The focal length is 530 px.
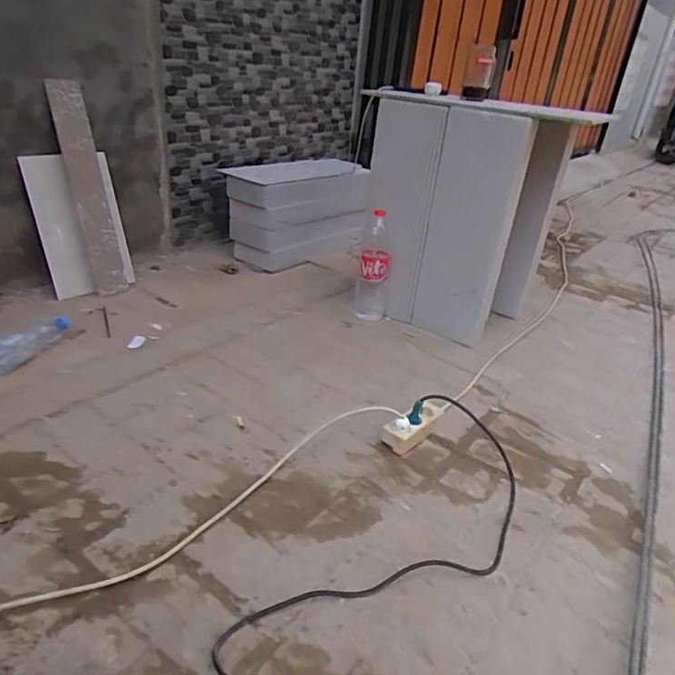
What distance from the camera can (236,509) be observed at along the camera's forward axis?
0.899 m

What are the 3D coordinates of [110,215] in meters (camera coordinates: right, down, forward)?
(-0.771, -0.417, 1.795)

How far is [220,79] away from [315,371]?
1.499 meters

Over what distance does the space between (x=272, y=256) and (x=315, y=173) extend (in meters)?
0.553

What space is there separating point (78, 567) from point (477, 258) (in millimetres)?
1153

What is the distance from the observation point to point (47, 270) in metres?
1.765

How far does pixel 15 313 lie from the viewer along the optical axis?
1642mm

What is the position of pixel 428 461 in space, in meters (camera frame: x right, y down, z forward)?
(0.178, 0.242, 1.043)

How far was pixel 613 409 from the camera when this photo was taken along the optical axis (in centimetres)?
130.1

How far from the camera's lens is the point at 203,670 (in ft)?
2.148

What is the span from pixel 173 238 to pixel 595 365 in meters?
1.604

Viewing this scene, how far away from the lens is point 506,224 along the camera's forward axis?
1.389 metres

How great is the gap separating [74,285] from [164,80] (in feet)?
2.904

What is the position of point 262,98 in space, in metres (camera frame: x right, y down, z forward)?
(-0.325, -1.038, 2.310)

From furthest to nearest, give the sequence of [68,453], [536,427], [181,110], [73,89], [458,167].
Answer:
[181,110]
[73,89]
[458,167]
[536,427]
[68,453]

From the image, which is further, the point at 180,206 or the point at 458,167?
the point at 180,206

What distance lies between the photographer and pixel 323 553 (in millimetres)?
833

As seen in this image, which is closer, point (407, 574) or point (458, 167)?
point (407, 574)

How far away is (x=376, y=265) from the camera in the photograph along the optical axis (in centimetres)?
154.0

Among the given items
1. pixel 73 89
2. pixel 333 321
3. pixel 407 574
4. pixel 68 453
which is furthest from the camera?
pixel 73 89

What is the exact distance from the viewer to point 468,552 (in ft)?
2.811

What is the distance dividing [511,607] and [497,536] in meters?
0.130

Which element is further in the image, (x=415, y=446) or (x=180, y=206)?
(x=180, y=206)
